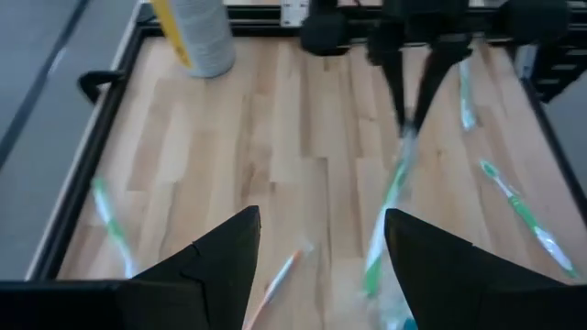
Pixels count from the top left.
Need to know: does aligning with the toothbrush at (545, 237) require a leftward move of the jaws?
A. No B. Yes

A.

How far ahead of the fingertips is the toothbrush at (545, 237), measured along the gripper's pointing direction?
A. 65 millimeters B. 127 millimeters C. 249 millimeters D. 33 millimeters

C.

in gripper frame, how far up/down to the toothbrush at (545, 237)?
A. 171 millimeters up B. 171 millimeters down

B.

